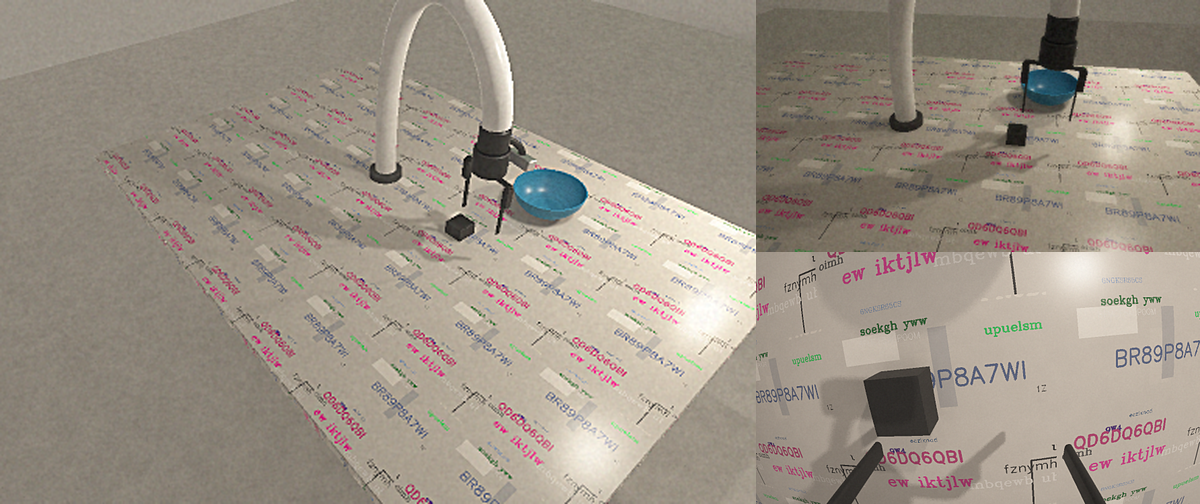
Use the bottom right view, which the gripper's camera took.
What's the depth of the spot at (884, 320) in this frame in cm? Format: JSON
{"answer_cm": 20.3}
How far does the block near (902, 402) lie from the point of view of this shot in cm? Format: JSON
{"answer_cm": 18.5}
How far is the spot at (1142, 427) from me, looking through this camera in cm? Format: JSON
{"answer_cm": 20.9}
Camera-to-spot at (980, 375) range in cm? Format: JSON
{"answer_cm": 20.9}
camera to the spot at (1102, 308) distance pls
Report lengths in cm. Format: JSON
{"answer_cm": 18.5}
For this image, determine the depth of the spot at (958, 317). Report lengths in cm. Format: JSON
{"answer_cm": 19.8}
